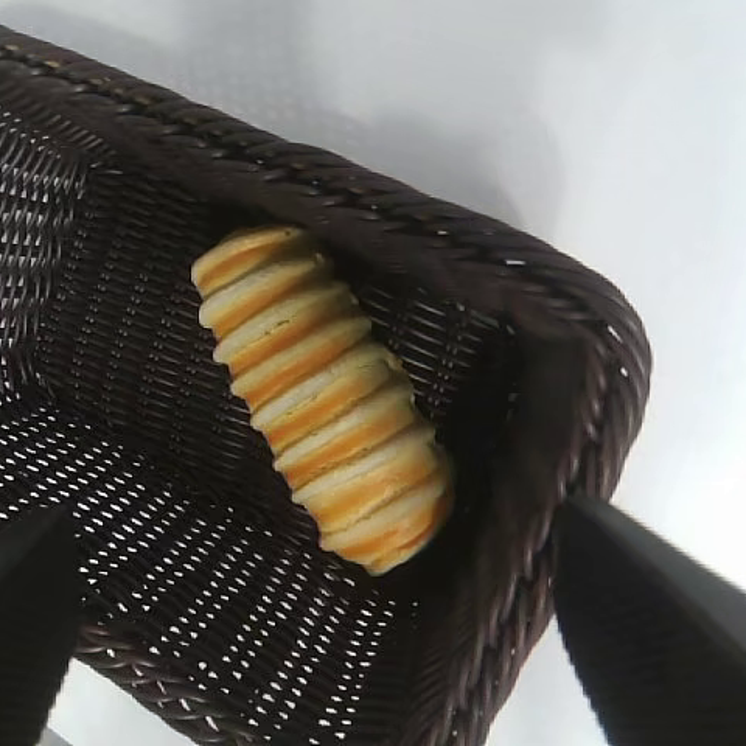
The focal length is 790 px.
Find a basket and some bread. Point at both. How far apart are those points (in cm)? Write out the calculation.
Basket: pixel (14, 364), depth ≈ 39.7 cm
Bread: pixel (330, 397), depth ≈ 29.9 cm
Offset across the image ≈ 15.3 cm
Depth offset = 39.7 - 29.9 = 9.8 cm
Total distance = √(offset across the image² + depth offset²) = √(15.3² + 9.8²) = 18.2 cm
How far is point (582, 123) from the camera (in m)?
0.33
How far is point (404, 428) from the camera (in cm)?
30.2
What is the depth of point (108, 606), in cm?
29.9
